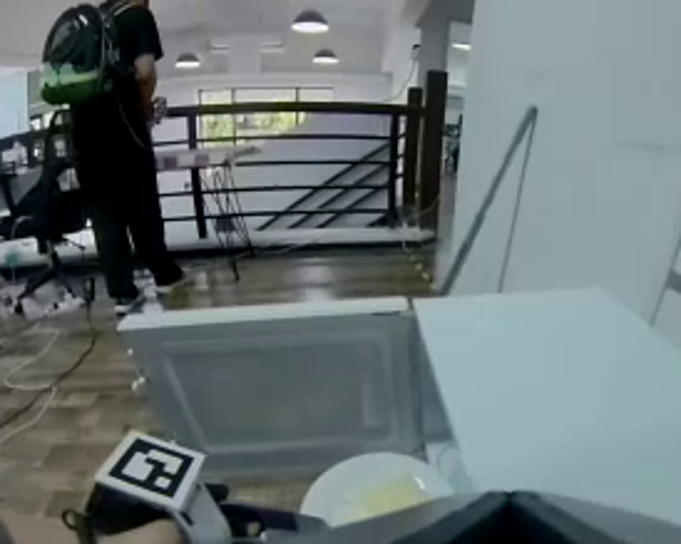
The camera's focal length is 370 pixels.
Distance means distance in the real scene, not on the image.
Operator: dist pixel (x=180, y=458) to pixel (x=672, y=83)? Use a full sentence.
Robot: In the real scene, pixel (x=180, y=458) and pixel (x=672, y=83) are separated by 27.5 inches, point to point.
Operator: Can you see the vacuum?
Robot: no
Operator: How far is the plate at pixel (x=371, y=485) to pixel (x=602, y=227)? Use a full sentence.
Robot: The vector from the plate at pixel (x=371, y=485) to pixel (x=602, y=227) has a length of 21.0 inches.
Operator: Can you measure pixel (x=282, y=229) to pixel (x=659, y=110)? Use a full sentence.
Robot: Pixel (x=282, y=229) and pixel (x=659, y=110) are 109.0 inches apart.
